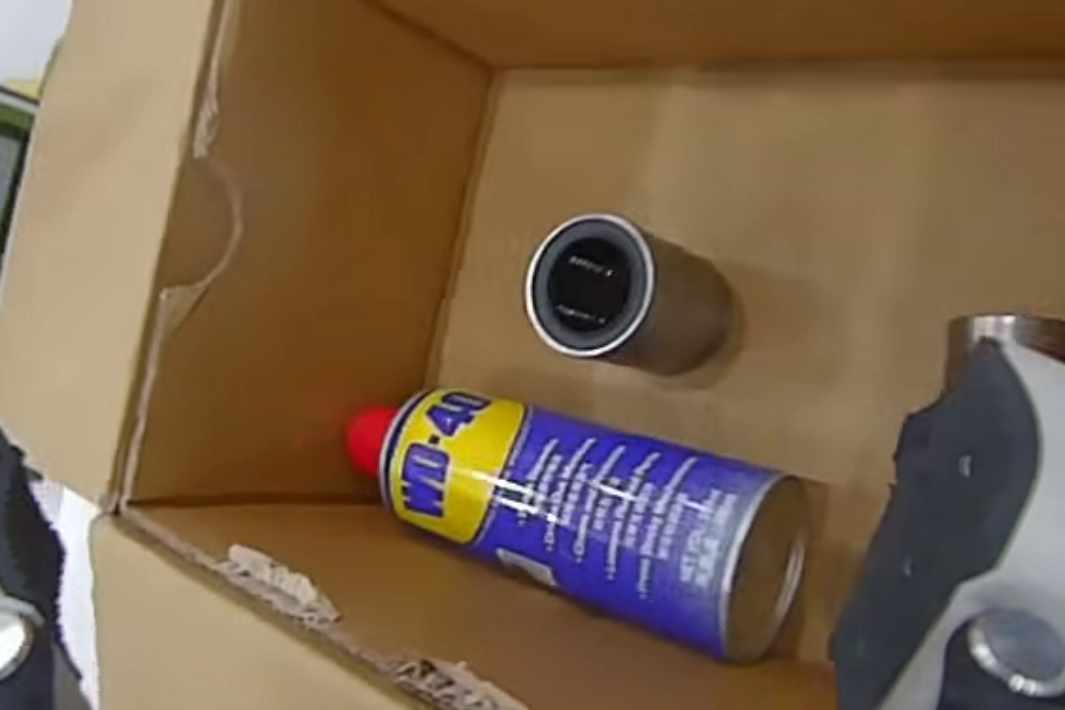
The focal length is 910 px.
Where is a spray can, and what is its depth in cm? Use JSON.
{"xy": [590, 520], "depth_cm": 30.9}
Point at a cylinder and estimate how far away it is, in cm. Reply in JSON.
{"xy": [627, 297], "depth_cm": 31.4}
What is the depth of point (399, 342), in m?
0.424
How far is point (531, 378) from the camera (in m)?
0.409
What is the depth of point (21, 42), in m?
2.193
